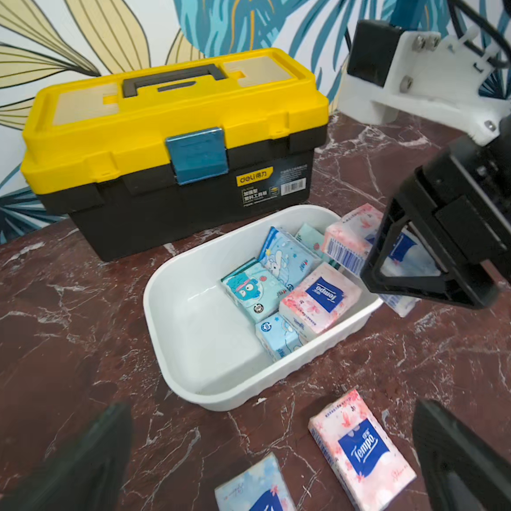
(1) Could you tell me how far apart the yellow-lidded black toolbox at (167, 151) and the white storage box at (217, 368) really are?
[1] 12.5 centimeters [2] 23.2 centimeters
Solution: 2
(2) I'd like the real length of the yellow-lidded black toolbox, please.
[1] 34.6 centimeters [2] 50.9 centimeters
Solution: 1
